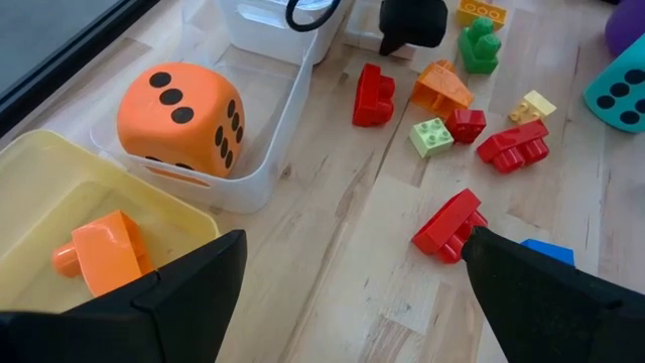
Q1. Determine the left-right offset of the orange block at x=101, y=251 from the fingertips.
A1. Left by 18 centimetres.

Q2. How far should you strafe to line up with the yellow tray at x=41, y=202?
A2. Left by 27 centimetres.

Q3. Give the up/down error between the gripper's forward axis and the orange block at x=101, y=251, measured in the wrist camera view.
A3. Down by 8 centimetres.

Q4. Is the yellow tray at x=41, y=202 still farther away than 8 centimetres along the line the tool tip is pointing?
A4. Yes.

Q5. find the forward offset of the orange block at x=101, y=251 from the fingertips along the gripper's axis
A5. 12 centimetres.

